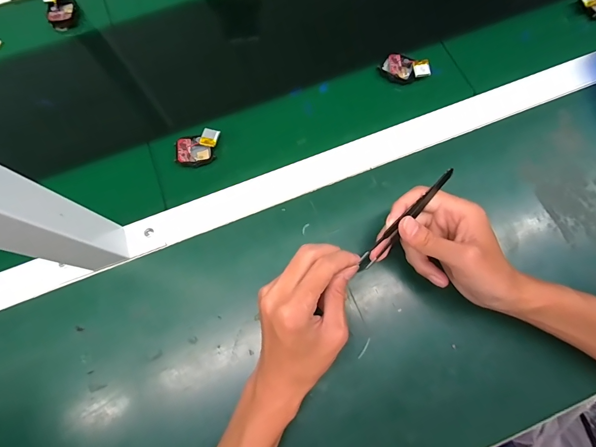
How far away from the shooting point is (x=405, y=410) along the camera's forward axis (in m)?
0.32

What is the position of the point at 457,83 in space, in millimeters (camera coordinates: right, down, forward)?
(206, -180, 414)

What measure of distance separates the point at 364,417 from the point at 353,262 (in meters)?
0.16

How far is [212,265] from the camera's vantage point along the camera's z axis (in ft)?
1.18

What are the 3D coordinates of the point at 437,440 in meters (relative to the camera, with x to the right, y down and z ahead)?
(0.132, 0.204, 0.306)

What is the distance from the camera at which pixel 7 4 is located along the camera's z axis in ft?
1.57

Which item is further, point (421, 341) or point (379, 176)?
point (379, 176)

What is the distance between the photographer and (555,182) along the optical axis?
0.37 metres

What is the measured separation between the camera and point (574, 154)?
0.38 meters

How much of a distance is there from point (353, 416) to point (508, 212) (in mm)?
274

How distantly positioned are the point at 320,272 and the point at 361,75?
0.29 meters

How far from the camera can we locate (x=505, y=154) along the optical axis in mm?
370

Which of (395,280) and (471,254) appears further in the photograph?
(395,280)

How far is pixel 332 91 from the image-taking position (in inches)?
16.56

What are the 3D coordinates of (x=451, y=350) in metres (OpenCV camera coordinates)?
(0.153, 0.127, 0.324)

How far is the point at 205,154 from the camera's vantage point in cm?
39.9

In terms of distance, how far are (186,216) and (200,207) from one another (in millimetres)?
19

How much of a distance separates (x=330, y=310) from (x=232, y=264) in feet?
0.42

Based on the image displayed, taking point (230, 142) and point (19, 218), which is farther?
point (230, 142)

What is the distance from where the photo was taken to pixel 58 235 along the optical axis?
0.26 metres

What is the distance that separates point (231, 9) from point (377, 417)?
1151mm

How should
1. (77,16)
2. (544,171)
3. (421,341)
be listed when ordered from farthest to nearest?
(77,16)
(544,171)
(421,341)

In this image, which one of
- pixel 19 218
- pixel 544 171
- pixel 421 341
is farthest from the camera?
pixel 544 171
